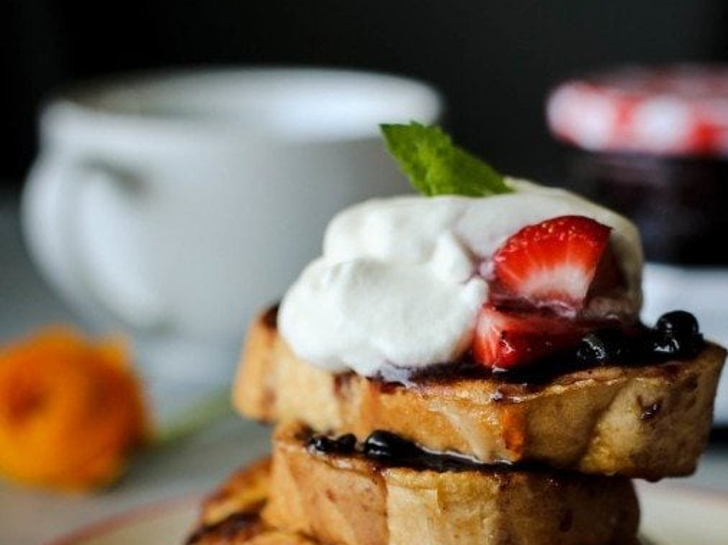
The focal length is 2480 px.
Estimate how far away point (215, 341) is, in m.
0.734
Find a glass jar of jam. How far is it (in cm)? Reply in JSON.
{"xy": [722, 214], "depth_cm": 64.7}
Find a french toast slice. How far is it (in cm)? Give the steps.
Pixel: (497, 410)
Opposite edges: (233, 388), (708, 427)
Apparent size = √((708 - 233)² + (427 - 388)²) = 477 px
Real size ≈ 9.0 cm
Distance = focal length · real size / apparent size = 2480 · 9.0 / 477 = 46.8 cm
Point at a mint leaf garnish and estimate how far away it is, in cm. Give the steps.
Pixel: (440, 163)
Opposite edges: (381, 131), (504, 194)
Apparent size = √((504 - 381)² + (194 - 131)²) = 138 px
Real size ≈ 2.7 cm
Distance = focal length · real size / apparent size = 2480 · 2.7 / 138 = 48.5 cm
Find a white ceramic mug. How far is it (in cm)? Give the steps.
Pixel: (205, 194)
Opposite edges: (41, 266), (435, 91)
Apparent size = √((435 - 41)² + (266 - 91)²) = 431 px
Real size ≈ 12.3 cm
Distance = focal length · real size / apparent size = 2480 · 12.3 / 431 = 70.8 cm
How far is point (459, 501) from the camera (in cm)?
47.0
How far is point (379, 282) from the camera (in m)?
0.473
